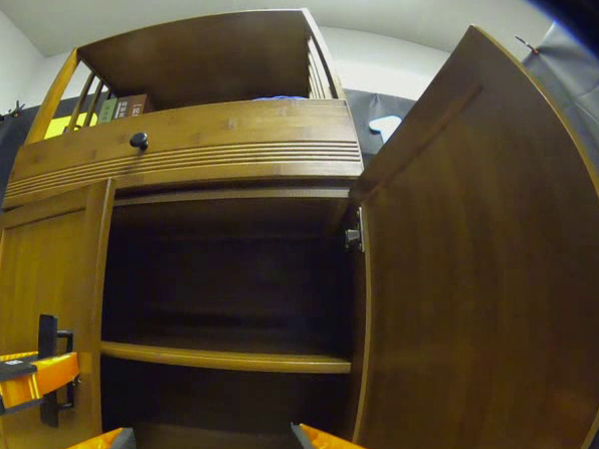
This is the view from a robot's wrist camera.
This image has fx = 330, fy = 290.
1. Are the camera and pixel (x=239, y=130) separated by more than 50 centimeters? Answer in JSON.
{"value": false}
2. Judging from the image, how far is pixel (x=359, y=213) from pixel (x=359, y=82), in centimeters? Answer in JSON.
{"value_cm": 133.2}
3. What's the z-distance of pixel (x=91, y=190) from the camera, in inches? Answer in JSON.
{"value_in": 12.6}
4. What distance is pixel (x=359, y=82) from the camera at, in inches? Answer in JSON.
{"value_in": 55.4}
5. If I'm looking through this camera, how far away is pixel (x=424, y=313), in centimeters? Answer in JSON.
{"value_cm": 20.8}
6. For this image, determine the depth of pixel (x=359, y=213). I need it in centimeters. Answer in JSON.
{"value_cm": 34.4}
